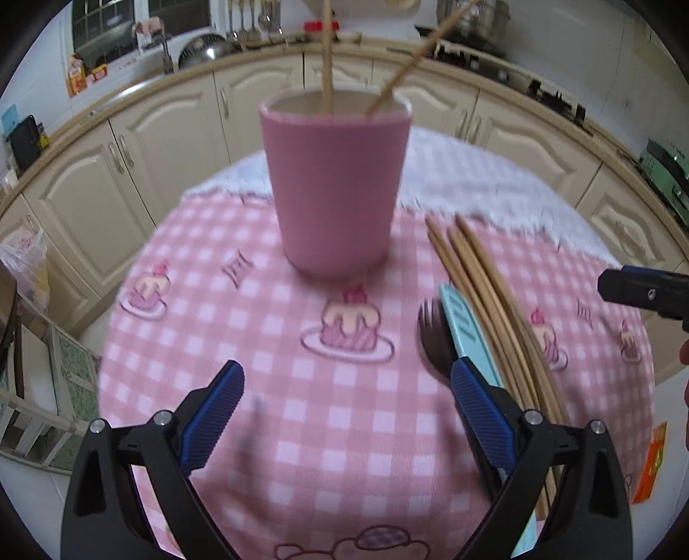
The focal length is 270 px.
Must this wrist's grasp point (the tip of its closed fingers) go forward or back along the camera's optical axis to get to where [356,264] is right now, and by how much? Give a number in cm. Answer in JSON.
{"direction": "forward", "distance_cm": 4.2}

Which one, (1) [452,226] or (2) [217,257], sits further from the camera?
(1) [452,226]

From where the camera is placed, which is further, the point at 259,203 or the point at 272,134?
the point at 259,203

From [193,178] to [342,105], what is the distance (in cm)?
107.9

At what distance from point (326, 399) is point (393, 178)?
124 mm

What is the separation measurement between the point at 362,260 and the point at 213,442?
135 mm

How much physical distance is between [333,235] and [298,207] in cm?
2.6

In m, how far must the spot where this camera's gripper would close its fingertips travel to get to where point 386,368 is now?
0.031

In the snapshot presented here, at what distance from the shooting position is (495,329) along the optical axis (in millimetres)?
160

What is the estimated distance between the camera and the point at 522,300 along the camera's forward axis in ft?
0.586

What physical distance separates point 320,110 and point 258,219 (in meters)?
0.108

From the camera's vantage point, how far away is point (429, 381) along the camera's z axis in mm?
143

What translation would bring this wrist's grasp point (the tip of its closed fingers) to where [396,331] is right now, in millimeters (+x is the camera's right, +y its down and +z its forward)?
(31, -8, 31)

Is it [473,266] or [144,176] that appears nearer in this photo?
[473,266]

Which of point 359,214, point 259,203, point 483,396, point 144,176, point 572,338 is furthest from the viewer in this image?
point 144,176

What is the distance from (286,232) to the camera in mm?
162

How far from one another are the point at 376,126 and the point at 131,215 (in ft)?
3.755

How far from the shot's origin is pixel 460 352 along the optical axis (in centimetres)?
13.7

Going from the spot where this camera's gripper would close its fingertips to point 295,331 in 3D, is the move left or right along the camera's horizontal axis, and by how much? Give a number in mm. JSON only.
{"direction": "left", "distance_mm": 31}

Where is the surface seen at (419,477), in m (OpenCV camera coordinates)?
(0.038, 0.101, 0.111)

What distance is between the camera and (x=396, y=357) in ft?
0.497

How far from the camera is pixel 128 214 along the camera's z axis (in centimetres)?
76.4

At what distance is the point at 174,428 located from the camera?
61mm

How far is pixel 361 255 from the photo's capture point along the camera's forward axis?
0.168m

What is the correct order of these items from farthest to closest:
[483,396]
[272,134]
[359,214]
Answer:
[359,214] → [272,134] → [483,396]

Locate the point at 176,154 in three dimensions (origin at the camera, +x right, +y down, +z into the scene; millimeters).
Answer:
(-673, -528, 785)

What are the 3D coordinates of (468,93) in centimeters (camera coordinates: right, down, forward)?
(35.8, -57.7, 56.7)
